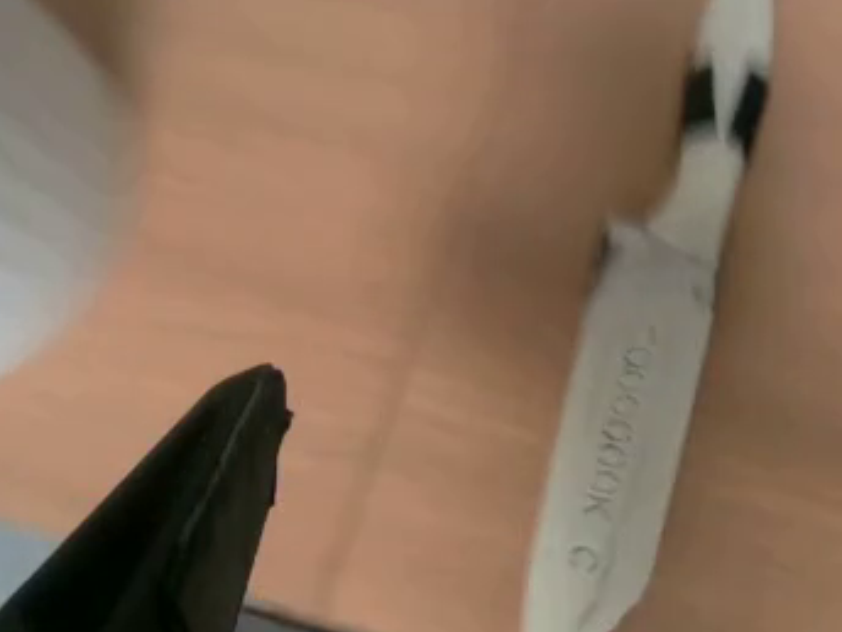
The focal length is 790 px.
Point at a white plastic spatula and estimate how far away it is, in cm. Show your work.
Location: (649, 307)
Endpoints: (585, 313), (706, 342)
Size in pixels = √((706 - 585)² + (342 - 313)²) = 124 px
True size ≈ 4.8 cm
Distance = focal length · true size / size in pixels = 790 · 4.8 / 124 = 30.6 cm
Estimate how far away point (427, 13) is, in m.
0.350
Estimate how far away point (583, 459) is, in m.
0.286
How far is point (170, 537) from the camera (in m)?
0.090
